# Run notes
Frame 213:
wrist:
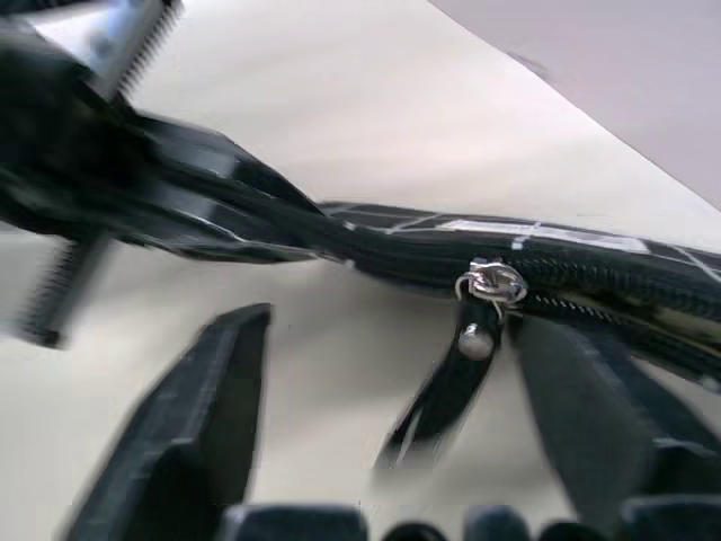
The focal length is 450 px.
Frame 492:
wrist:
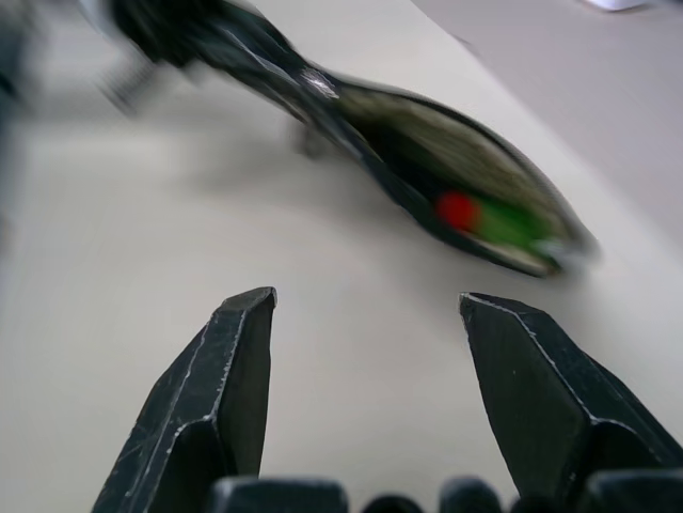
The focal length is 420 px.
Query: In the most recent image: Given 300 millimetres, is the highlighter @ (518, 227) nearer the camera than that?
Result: Yes
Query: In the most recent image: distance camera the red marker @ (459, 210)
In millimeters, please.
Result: 213 millimetres
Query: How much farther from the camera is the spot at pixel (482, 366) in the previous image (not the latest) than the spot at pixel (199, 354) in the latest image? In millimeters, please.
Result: 30 millimetres
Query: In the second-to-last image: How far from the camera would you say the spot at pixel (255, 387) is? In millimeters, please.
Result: 86 millimetres
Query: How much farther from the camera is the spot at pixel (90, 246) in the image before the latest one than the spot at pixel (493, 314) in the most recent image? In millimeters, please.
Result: 46 millimetres
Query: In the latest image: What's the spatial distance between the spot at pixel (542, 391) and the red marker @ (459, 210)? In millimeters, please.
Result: 155 millimetres
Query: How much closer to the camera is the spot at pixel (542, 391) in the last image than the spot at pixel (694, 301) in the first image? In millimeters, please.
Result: 22 millimetres
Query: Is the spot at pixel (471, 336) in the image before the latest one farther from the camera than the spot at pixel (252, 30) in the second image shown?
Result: No
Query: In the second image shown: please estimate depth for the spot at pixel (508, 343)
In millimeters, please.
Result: 80 millimetres
